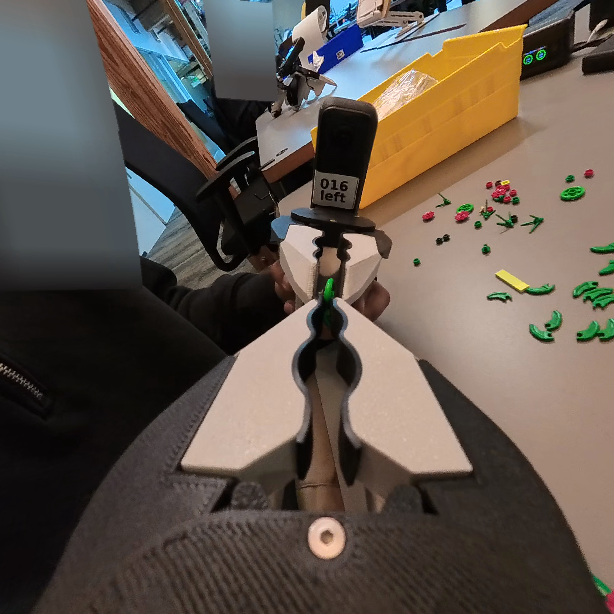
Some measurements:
The spot at pixel <467, 283> is at a depth of 0.29 m.
The distance from the camera to the spot at pixel <338, 5> is 4.60 m.
The depth at the spot at pixel <191, 268> is 3.21 m.
As for the spot at pixel <517, 372> and the spot at pixel <273, 114>, the farther away is the spot at pixel <273, 114>.
The spot at pixel <220, 220> sits 1.34 m from the camera.
The spot at pixel <20, 415> is at a depth of 0.19 m.
The actual distance between the spot at pixel <191, 268> and the spot at pixel <273, 114> is close to 2.14 m.
Between the spot at pixel <338, 5> and the spot at pixel <517, 372>, the distance is 6.14 m.
